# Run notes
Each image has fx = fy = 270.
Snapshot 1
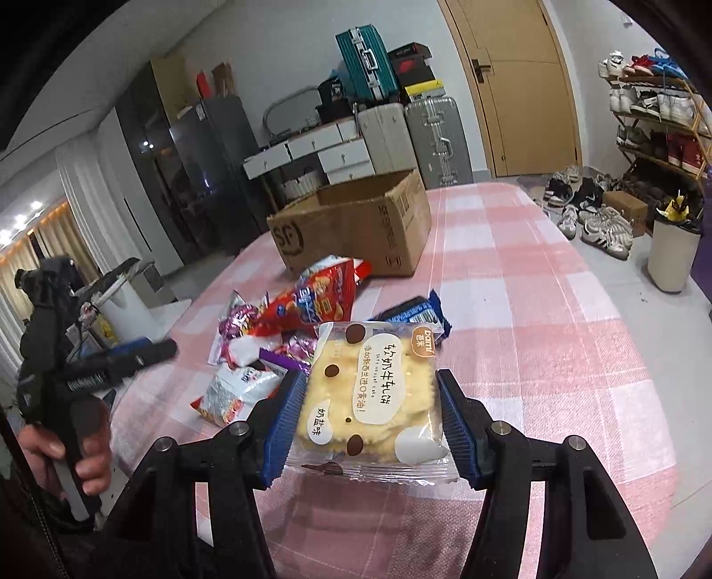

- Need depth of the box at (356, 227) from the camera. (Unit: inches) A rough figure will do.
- The box at (356, 227) sits about 13 inches away.
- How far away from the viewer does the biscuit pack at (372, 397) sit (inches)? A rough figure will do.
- The depth is 4 inches.
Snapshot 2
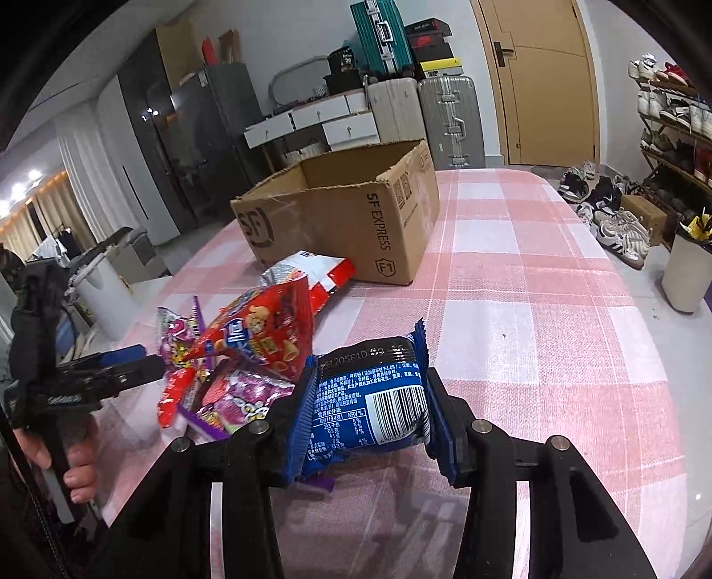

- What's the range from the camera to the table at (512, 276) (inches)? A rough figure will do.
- Close to 9 inches.
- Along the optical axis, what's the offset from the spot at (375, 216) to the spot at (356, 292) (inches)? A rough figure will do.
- 2 inches behind.
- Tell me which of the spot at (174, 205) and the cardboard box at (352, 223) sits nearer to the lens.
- The nearer one is the cardboard box at (352, 223).
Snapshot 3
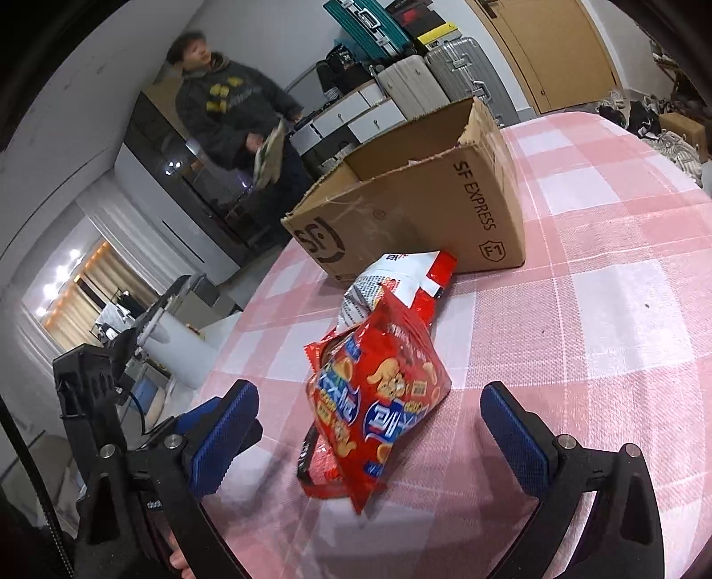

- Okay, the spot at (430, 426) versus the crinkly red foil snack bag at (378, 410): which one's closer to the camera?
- The closer one is the crinkly red foil snack bag at (378, 410).
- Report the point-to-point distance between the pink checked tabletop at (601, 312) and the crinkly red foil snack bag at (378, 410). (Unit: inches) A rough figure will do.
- 6 inches or so.
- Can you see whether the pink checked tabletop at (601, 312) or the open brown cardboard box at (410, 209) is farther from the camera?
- The open brown cardboard box lies farther out.
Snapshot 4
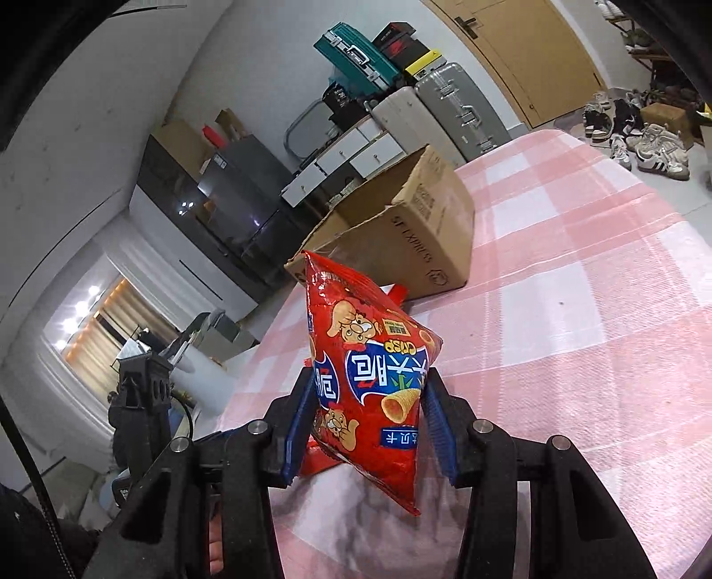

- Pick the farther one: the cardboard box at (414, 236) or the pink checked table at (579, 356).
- The cardboard box is further.
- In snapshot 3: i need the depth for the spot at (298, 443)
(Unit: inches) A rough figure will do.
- That's 8 inches.
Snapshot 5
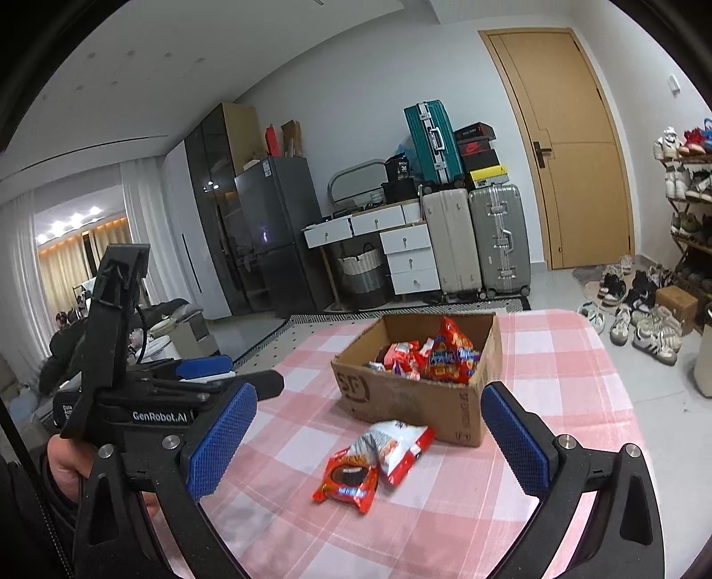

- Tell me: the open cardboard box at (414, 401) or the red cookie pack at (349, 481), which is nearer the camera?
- Pretty sure it's the red cookie pack.
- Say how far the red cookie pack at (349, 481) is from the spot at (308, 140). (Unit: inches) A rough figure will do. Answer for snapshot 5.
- Roughly 119 inches.
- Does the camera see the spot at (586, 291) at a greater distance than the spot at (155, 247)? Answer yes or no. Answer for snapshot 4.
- no
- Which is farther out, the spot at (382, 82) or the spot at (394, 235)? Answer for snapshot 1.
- The spot at (382, 82), it's more distant.
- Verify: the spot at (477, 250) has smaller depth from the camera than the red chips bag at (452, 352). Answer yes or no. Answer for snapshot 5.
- no
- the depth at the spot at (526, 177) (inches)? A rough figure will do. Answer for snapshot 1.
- It's about 79 inches away.
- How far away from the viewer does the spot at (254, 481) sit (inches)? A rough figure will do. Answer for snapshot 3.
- Maybe 8 inches.
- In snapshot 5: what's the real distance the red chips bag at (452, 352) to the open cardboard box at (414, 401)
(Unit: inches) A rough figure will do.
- Just about 3 inches.
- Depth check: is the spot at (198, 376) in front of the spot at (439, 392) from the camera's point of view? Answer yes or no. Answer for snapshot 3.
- no
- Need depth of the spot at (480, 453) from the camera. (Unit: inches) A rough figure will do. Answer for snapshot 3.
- I'd say 5 inches.
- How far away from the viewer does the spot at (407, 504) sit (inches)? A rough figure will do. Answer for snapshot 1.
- 6 inches from the camera.
